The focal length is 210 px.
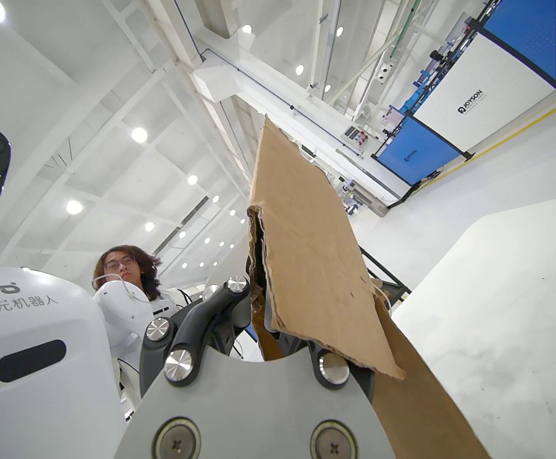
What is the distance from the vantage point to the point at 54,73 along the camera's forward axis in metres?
1.66

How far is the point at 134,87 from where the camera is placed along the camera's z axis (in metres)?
2.29

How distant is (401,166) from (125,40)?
4.00 meters

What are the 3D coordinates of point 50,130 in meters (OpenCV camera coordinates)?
(-1.990, -0.834, 1.855)

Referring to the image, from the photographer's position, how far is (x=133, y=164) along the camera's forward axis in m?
2.86

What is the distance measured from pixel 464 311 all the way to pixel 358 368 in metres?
0.46

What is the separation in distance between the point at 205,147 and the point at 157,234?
6.324 ft

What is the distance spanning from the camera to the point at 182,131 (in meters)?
3.21

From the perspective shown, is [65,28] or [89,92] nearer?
[65,28]

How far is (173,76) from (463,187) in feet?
12.35

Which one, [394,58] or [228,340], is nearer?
[228,340]

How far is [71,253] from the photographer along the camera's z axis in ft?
9.55

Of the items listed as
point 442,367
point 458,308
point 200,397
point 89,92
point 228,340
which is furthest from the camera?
point 89,92

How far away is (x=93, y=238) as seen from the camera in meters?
3.08

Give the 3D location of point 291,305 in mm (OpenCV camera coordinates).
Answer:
(7, 25, 61)

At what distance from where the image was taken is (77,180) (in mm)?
2412

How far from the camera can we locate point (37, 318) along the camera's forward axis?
20.3 cm

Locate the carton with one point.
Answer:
[304, 260]
